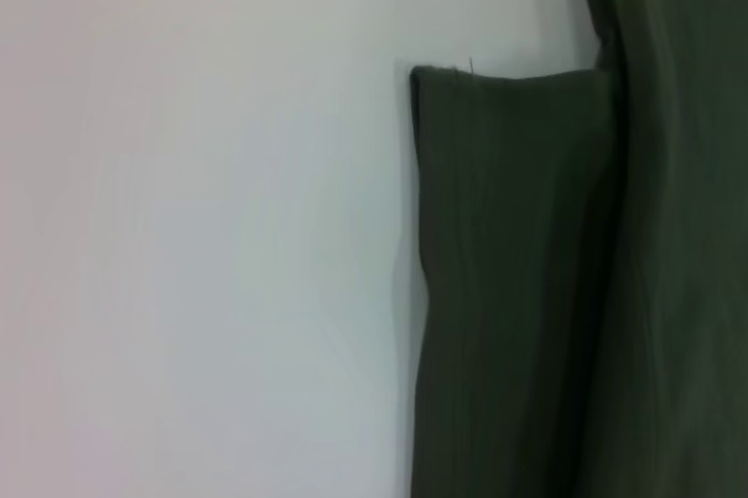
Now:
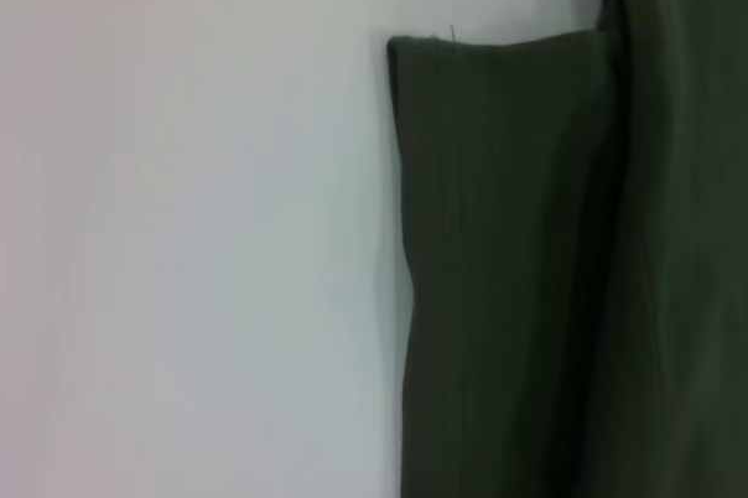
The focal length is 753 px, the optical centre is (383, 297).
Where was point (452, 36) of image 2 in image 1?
[471, 68]
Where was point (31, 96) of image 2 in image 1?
[89, 106]
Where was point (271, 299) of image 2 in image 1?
[301, 304]
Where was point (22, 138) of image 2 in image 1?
[80, 144]
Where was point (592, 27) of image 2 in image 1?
[593, 67]
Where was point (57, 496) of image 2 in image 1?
[101, 481]
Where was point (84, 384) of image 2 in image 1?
[129, 377]
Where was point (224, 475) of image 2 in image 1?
[254, 468]
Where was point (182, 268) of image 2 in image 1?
[221, 272]
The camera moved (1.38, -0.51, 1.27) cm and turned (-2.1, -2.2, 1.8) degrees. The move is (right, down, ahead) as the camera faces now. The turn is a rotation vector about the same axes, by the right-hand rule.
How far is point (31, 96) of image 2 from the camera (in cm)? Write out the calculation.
Same point in image 1: (89, 106)
Lens distortion: small
Corrected for the turn = (89, 106) rotated by (2.1, 2.2, -1.8) degrees = (113, 88)
Parallax in x = 113 − 31 = 82 px
Pixels from centre = 113 − 383 = -270 px
Depth = (focal length × move right − pixels from centre × move ahead) / parallax = (753 × 1.38 − (-270) × 1.27) / 82 = (1039.14 − (-342.9)) / 82 = 1382.04 / 82 = 16.9 cm
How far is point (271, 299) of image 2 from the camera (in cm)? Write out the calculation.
Same point in image 1: (301, 304)
Lens distortion: small
Corrected for the turn = (301, 304) rotated by (2.1, 2.2, -1.8) degrees = (330, 279)
Parallax in x = 330 − 271 = 59 px
Pixels from centre = 330 − 383 = -53 px
Depth = (focal length × move right − pixels from centre × move ahead) / parallax = (753 × 1.38 − (-53) × 1.27) / 59 = (1039.14 − (-67.31)) / 59 = 1106.45 / 59 = 18.8 cm
